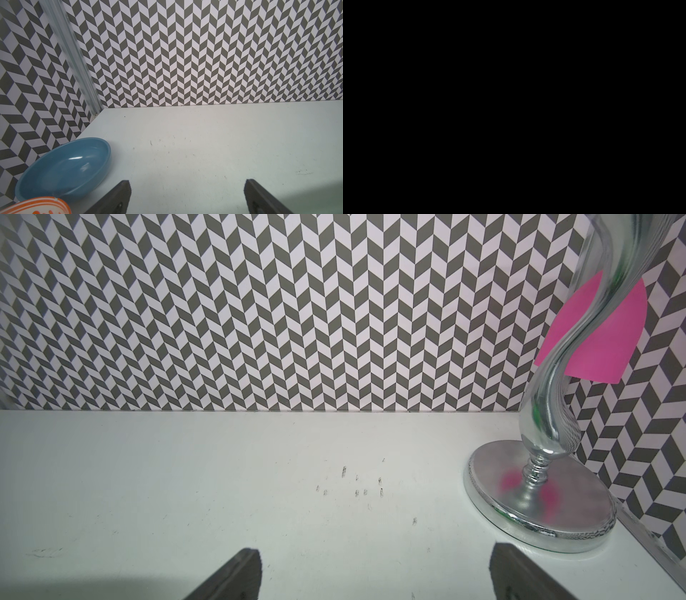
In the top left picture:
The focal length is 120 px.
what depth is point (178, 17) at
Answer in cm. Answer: 34.9 centimeters
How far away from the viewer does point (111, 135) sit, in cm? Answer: 33.4 centimeters
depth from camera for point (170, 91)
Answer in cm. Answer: 46.0 centimeters
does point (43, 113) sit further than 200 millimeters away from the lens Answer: yes
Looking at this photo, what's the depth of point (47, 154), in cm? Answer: 22.3 centimeters
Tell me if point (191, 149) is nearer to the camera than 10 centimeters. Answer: no
